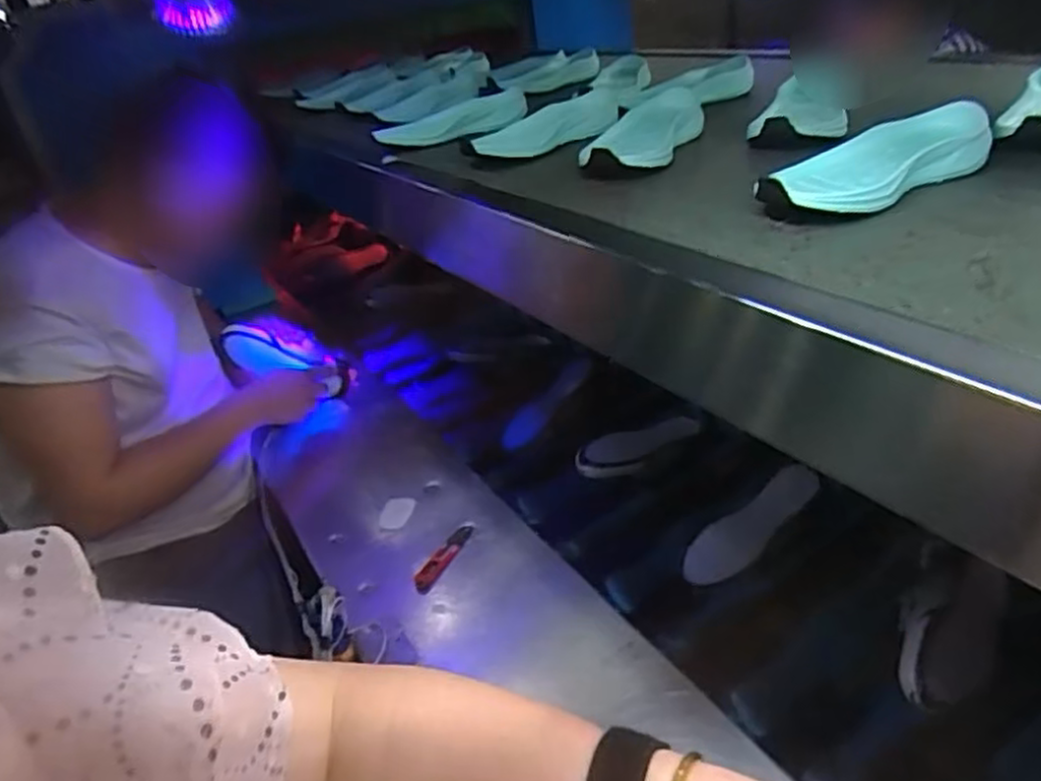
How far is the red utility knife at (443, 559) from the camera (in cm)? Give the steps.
Edge pixels: (471, 524), (416, 590)
Real span parallel to the image plane ≈ 10.3 cm
Apparent span = √((471 - 416)² + (590 - 524)²) = 86 px
Focal length ≈ 710 px
Depth = focal length · real span / apparent span = 710 · 10.3 / 86 = 85.0 cm
